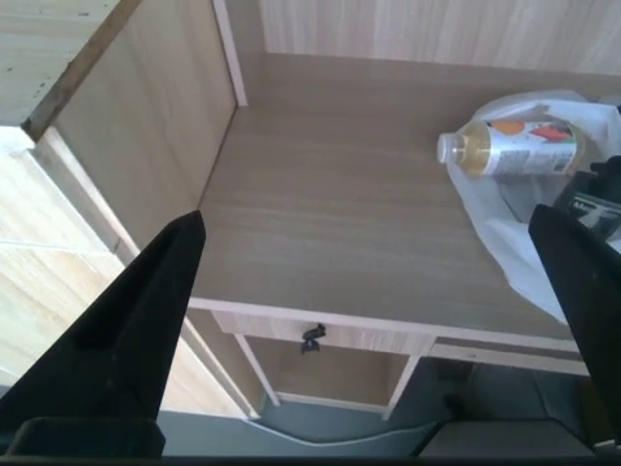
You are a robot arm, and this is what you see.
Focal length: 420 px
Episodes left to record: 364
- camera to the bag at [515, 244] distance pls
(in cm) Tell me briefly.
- The camera is 43.7 cm from the bag at [515, 244].
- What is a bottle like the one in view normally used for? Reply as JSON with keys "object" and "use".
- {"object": "bottle", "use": "holding liquid"}
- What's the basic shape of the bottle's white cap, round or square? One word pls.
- Round
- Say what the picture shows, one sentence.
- Two black gripper fingers hang over a wood-look desk or shelf, with a bottle lying on a white plastic bag at the right and an open compartment below.
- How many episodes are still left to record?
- There are 364 episodes left to record.
